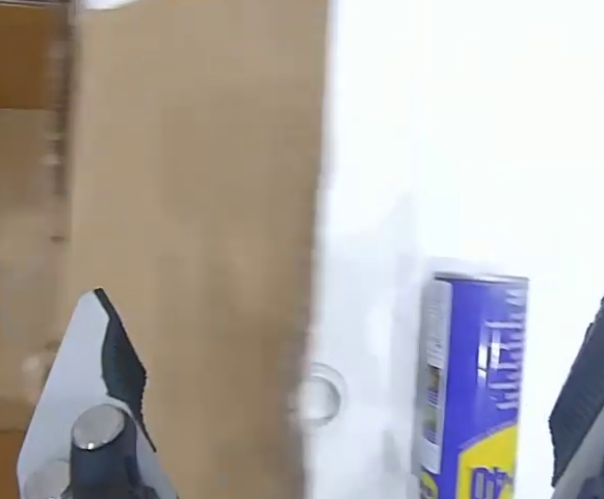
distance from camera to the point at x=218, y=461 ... 18.7 cm
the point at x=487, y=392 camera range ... 30.9 cm
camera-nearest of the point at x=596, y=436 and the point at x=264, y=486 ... The point at x=596, y=436
